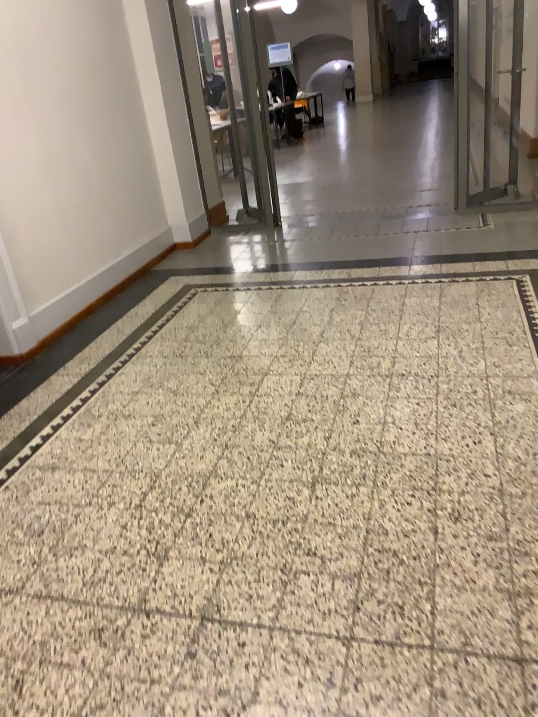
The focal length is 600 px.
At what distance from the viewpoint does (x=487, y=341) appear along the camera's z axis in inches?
114

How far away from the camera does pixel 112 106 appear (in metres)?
4.46

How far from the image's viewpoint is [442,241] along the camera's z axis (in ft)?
14.5

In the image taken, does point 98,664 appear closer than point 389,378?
Yes

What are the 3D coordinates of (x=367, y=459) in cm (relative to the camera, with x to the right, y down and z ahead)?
(36, 40, 217)

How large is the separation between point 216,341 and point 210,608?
184cm

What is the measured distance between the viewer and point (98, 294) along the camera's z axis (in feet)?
13.9

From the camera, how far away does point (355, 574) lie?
5.53 feet

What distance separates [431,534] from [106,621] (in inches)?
38.1

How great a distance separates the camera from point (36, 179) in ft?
11.7

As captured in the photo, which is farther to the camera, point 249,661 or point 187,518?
point 187,518

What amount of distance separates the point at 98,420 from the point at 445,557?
1.64 meters

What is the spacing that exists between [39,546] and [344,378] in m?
1.45

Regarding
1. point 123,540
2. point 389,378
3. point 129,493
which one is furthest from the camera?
point 389,378

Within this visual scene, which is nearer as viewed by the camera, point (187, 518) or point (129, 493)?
point (187, 518)

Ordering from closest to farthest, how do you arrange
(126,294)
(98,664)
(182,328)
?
1. (98,664)
2. (182,328)
3. (126,294)

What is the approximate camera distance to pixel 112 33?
4.52 metres

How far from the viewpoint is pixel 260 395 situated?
8.91 feet

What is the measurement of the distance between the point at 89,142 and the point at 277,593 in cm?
351

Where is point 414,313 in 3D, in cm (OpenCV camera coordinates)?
(82, -21, 334)

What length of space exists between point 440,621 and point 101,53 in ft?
14.2

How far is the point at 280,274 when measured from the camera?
14.1 ft

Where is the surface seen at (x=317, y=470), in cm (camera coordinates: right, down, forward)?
(18, 43, 215)
